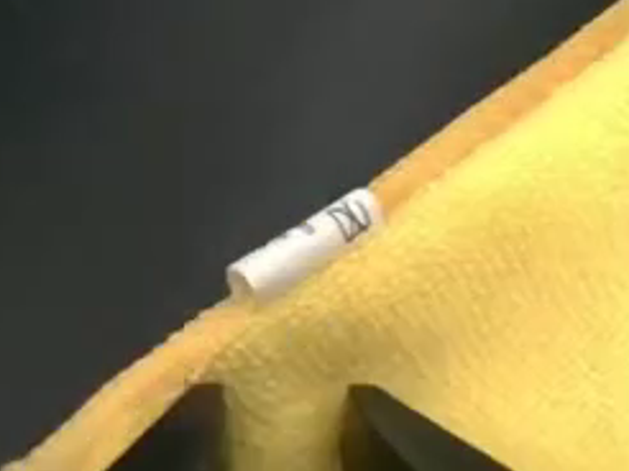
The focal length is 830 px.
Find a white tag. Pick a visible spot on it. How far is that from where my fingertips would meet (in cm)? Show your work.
Where the fingertips would meet: pixel (288, 429), depth ≈ 11.0 cm
White tag: pixel (310, 247), depth ≈ 11.2 cm
Forward = object depth − fingertip depth = 11.2 − 11.0 = 0.2 cm
Right of the fingertips ≈ 0.3 cm
Down from the fingertips ≈ -2.4 cm
Total distance = √(forward² + right² + down²) = √(0.2² + 0.3² + (-2.4)²) = 2.4 cm
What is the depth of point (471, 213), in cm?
11.7
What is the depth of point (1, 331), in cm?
10.7
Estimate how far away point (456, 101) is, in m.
0.127
